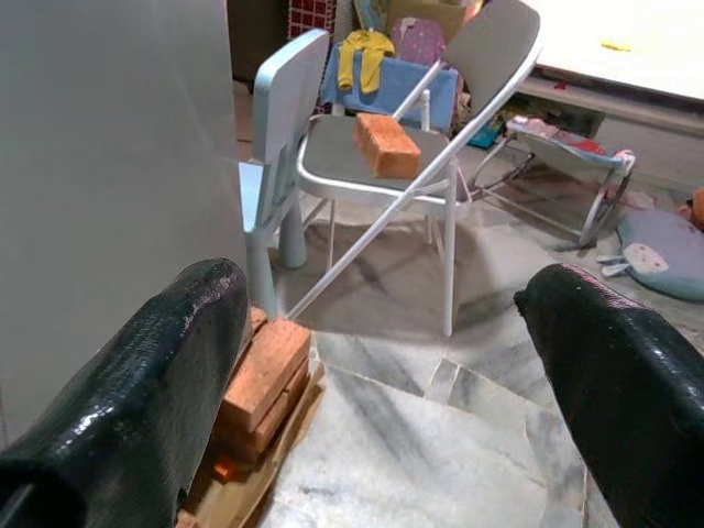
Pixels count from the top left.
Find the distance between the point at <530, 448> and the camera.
93.4 cm
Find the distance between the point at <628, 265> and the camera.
142.7 cm
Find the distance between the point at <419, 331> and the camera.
115.7 cm
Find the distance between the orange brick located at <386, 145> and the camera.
92.6 cm
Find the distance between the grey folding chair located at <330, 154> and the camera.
98.8 cm
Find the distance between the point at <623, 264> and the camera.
144.5 cm
